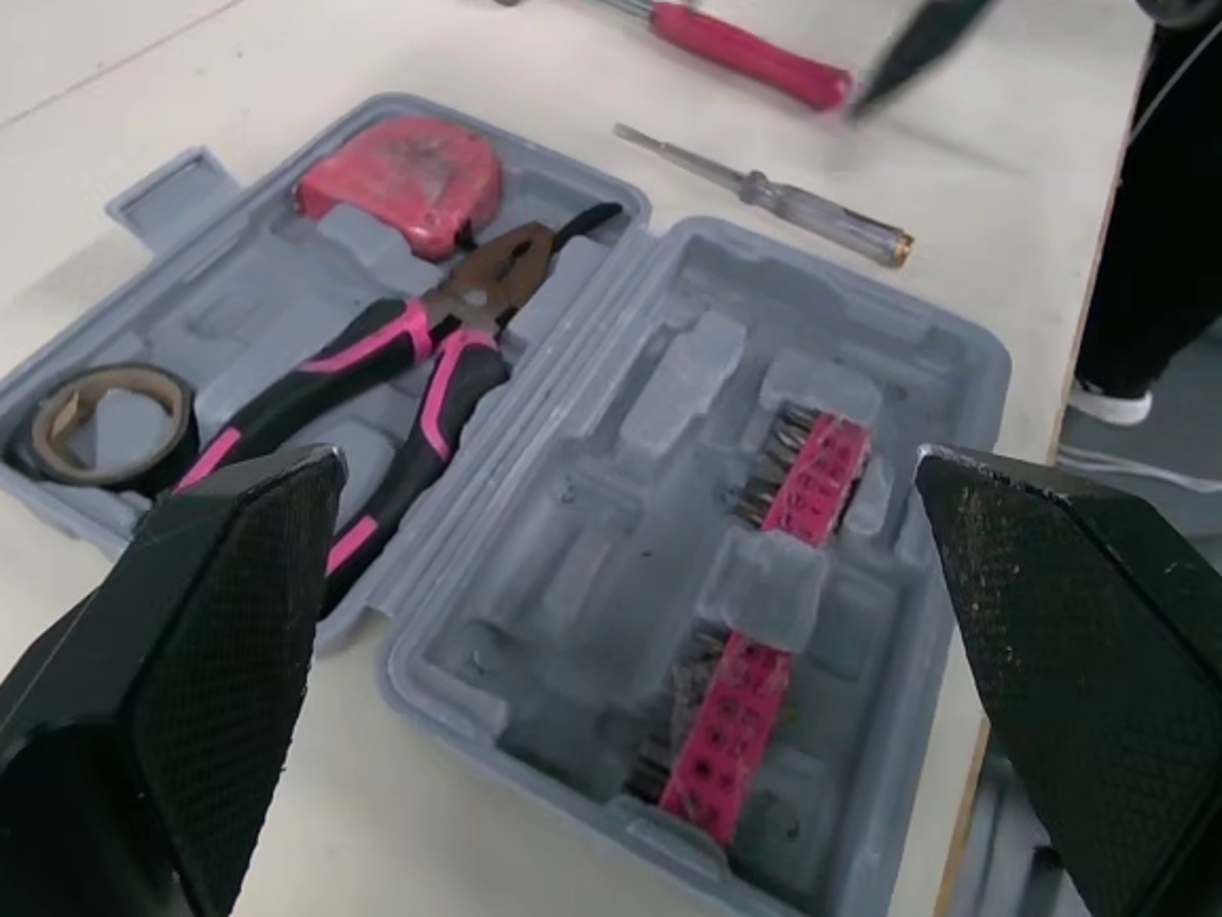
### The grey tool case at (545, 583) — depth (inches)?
Around 8.6 in.

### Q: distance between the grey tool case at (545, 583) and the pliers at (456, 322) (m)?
Around 0.089 m.

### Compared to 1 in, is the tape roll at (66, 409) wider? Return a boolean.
True

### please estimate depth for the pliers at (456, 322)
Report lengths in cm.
Around 26.2 cm.

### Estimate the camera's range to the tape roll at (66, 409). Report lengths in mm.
Around 230 mm.

